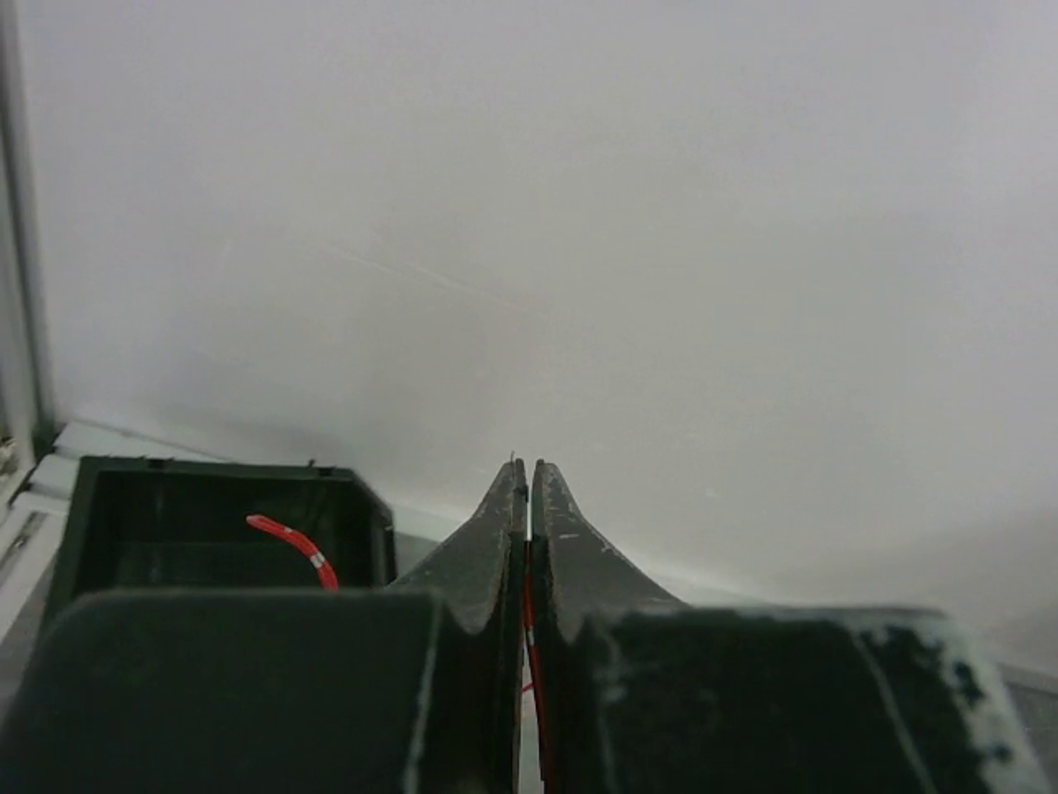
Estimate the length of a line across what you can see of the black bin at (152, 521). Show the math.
Real span ≈ 17.1 cm
Opposite edges: (63, 540), (383, 504)
Span in the image = √((383 - 63)² + (540 - 504)²) = 322 px
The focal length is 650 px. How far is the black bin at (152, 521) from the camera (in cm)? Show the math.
Distance from the camera = focal length · real span / span in the image = 650 · 17.1 / 322 = 34.5 cm
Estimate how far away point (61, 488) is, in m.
0.41
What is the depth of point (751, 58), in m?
0.28
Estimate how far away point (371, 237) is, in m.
0.34
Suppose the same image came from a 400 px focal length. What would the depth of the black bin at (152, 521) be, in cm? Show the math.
Distance from the camera = focal length · real span / span in the image = 400 · 17.1 / 322 = 21.2 cm
